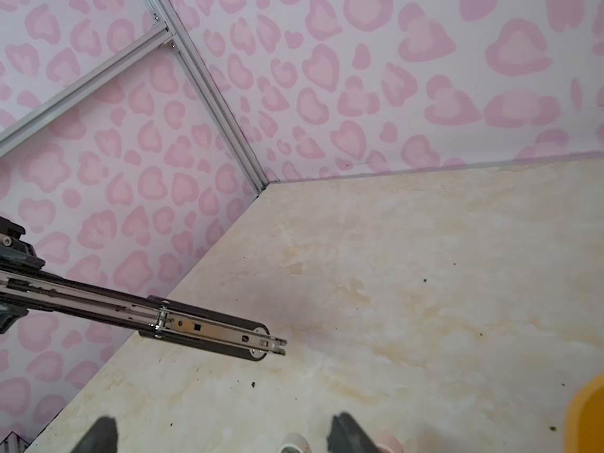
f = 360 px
1. depth of the long black stapler at pixel 198,327
The z-distance from the camera to the long black stapler at pixel 198,327 is 27.6 centimetres.
2. Estimate depth: the point at 195,199.
In camera coordinates, the point at 195,199 has a depth of 81.4 centimetres.
3. How far apart, point to point, are the point at 195,199 and the long black stapler at pixel 198,327?
From the point at 195,199 to the long black stapler at pixel 198,327 it is 58.0 centimetres.
